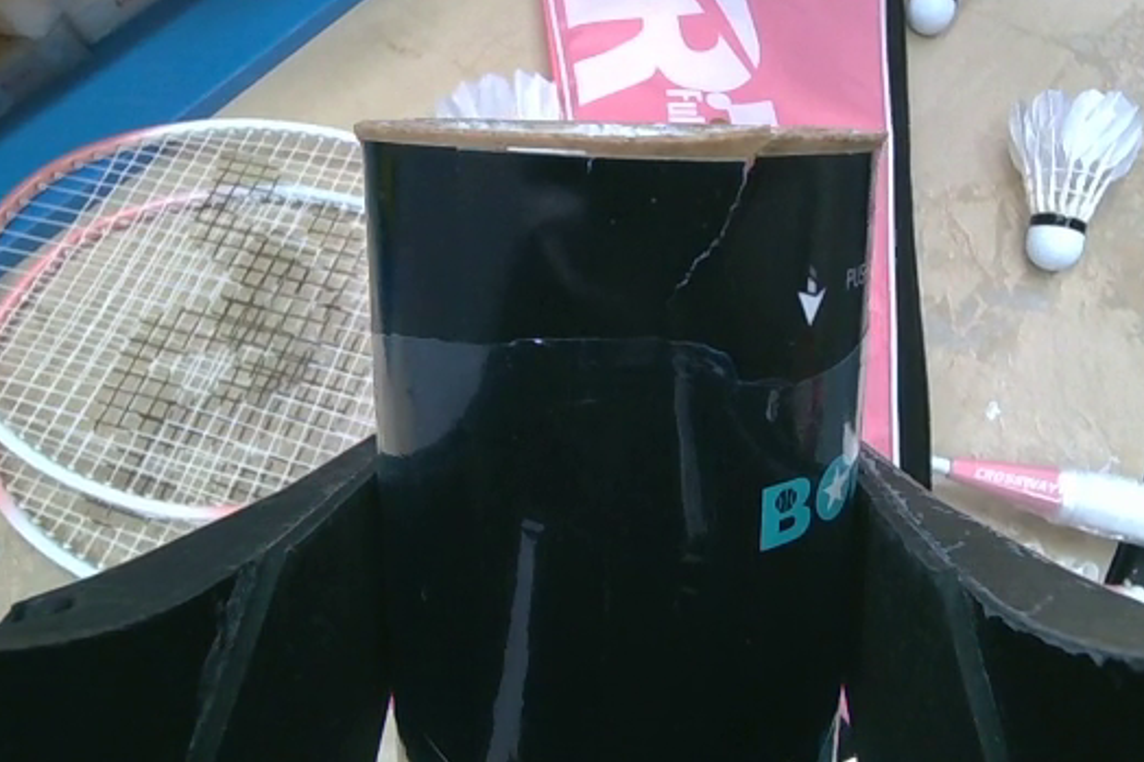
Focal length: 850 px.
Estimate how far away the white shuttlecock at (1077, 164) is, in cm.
40.7
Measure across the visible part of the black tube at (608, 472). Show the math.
Real size ≈ 5.8 cm
Opposite edges: (380, 472), (850, 472)
Apparent size = 850 - 380 = 470 px
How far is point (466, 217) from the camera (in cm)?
8.4
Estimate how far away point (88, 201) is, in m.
0.411
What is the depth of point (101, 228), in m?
0.407
